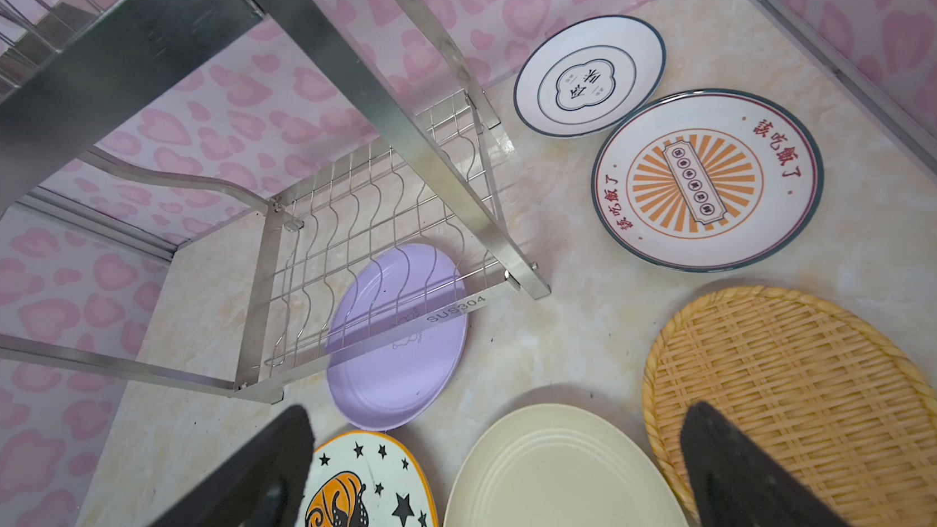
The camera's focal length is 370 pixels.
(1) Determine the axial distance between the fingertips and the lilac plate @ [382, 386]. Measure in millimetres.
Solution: Ignoring sideways offset, the lilac plate @ [382, 386] is ahead of the fingertips along the gripper's pointing direction by 241 millimetres.
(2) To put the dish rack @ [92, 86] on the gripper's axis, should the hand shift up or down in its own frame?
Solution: For pointing at the dish rack @ [92, 86], the required vertical shift in the gripper's frame is up.
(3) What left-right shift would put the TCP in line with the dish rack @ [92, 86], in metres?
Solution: In the left-right direction, the dish rack @ [92, 86] is displaced from the claw by 0.164 metres left.
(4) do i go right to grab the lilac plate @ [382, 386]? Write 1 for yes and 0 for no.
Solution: 0
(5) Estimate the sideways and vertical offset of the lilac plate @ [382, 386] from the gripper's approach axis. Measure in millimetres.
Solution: The alignment correction needed for the lilac plate @ [382, 386] in gripper coordinates is 124 millimetres left and 275 millimetres down.
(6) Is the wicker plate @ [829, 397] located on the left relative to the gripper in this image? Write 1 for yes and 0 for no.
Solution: 0
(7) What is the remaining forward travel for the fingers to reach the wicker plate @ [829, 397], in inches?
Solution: The gripper's remaining advance to be level with the wicker plate @ [829, 397] is 4.6 inches.
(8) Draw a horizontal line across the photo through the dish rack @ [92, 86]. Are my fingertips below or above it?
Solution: In the photo, the fingertips are below the dish rack @ [92, 86].
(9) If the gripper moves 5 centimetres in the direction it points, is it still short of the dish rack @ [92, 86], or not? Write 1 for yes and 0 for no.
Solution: 1
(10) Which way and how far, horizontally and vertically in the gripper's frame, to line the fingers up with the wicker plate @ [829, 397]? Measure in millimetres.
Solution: To line the gripper up with the wicker plate @ [829, 397] in its own frame, it should move 240 millimetres right and 141 millimetres down.
